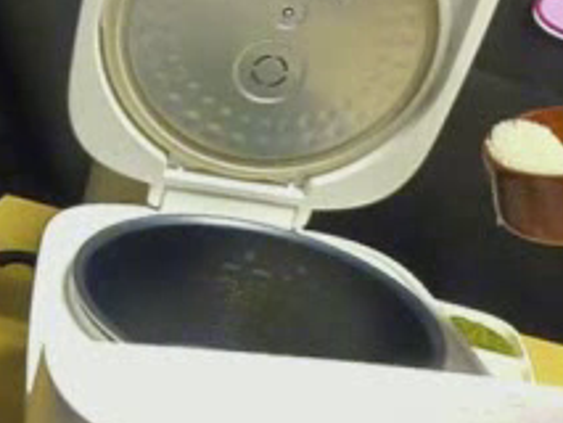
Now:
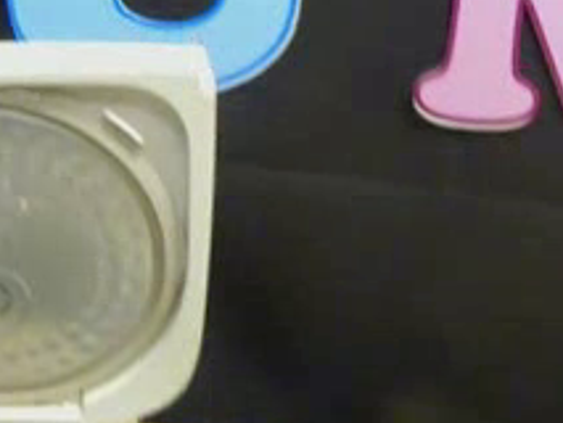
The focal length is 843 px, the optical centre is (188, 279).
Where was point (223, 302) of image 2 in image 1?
hidden
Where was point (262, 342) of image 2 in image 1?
hidden
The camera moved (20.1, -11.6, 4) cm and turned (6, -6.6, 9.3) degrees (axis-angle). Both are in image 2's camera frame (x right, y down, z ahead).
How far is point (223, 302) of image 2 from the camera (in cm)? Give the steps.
In image 1: hidden, so can't triangulate
Depth ≈ 84.0 cm
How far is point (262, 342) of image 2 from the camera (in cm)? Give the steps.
In image 1: hidden, so can't triangulate
Depth ≈ 84.6 cm
